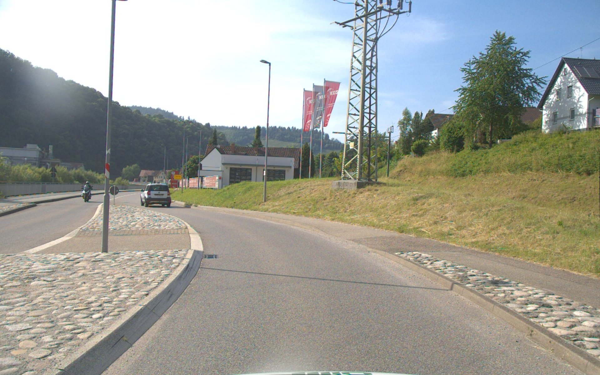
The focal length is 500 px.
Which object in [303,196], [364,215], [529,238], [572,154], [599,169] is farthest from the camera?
[572,154]

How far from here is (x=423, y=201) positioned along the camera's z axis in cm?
1827

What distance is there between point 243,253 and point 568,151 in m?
34.2

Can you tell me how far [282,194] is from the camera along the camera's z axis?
97.2ft

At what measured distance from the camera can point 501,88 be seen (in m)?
61.2

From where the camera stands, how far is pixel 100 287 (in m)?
6.36

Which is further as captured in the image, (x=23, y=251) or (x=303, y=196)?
(x=303, y=196)

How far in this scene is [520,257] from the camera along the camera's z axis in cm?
1013

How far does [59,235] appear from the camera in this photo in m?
14.5

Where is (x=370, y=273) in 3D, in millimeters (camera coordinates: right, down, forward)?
(1124, 1455, 8626)

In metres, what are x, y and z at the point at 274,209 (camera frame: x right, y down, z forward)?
(-1.63, 1.28, 26.79)

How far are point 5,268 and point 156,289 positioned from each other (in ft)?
9.95

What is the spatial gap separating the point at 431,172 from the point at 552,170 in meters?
30.6

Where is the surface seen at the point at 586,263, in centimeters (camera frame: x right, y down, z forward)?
(493, 133, 885)

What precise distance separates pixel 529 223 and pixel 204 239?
8.20m

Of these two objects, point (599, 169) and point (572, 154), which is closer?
point (599, 169)

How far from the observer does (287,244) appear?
12831 millimetres

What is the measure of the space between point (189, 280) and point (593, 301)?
5.52 metres

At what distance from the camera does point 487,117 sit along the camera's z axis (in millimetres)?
61614

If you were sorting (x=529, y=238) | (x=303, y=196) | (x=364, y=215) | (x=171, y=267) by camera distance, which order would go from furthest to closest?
1. (x=303, y=196)
2. (x=364, y=215)
3. (x=529, y=238)
4. (x=171, y=267)

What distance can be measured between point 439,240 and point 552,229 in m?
2.64

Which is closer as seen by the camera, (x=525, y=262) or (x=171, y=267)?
(x=171, y=267)

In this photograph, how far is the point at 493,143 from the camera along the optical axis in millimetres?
64430
